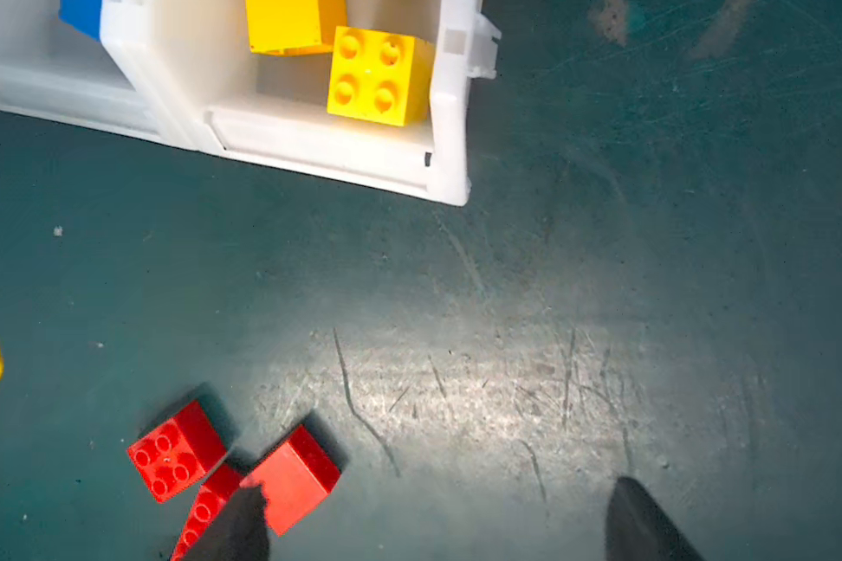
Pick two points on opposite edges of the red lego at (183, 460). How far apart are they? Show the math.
Physical span: about 3.2 cm
Edge pixels: (159, 426), (198, 481)
Span in the image = sqrt((198 - 159)^2 + (481 - 426)^2) = 67 px
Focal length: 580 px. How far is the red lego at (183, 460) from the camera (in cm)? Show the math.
Distance from the camera = focal length * physical span / span in the image = 580 * 3.2 / 67 = 27.7 cm
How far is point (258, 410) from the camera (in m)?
0.301
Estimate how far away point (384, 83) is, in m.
0.223
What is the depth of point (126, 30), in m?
0.203
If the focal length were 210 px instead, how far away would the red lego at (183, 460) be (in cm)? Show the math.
Distance from the camera = focal length * physical span / span in the image = 210 * 3.2 / 67 = 10.0 cm
